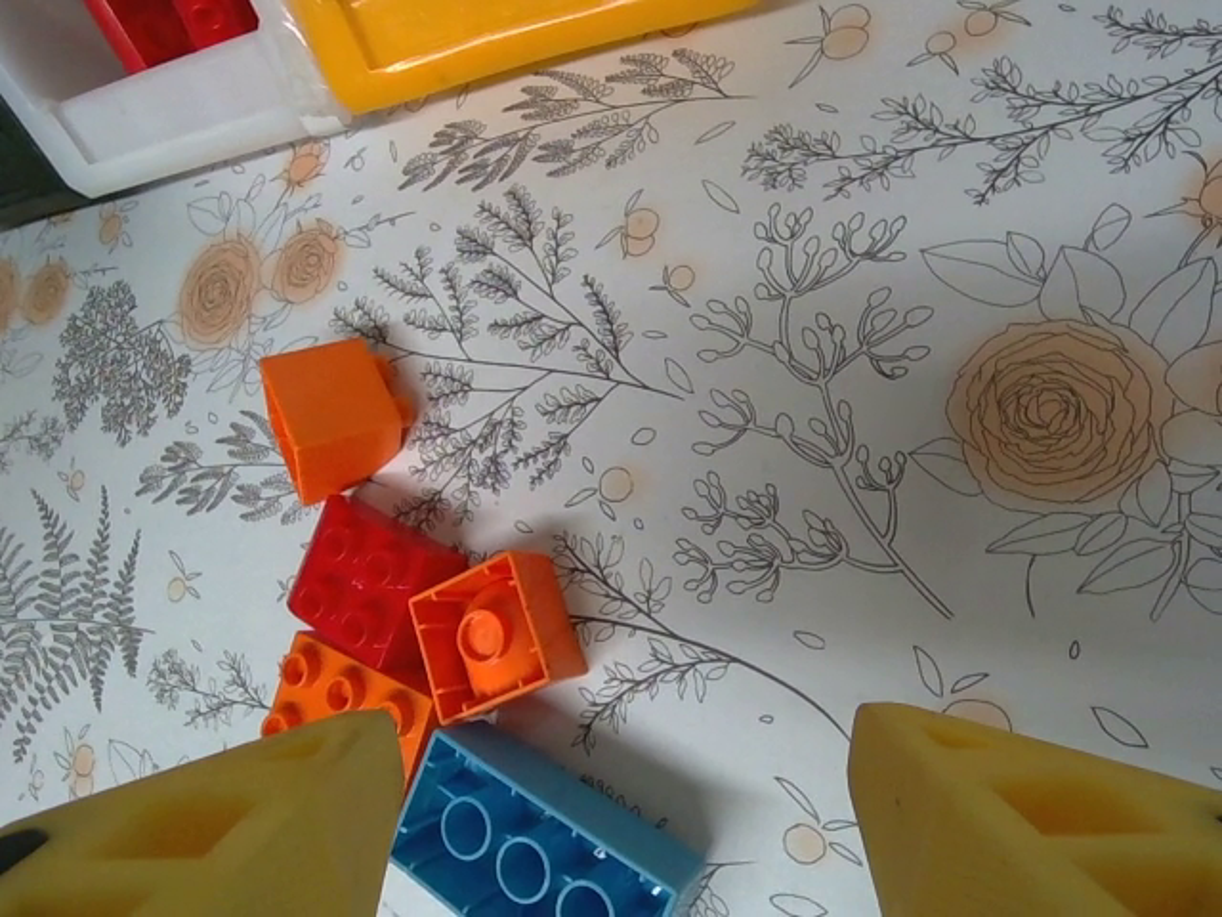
the orange lego @ (493, 629), width
3.6 cm.

Camera distance of the orange brick @ (325, 682)?
18.7 cm.

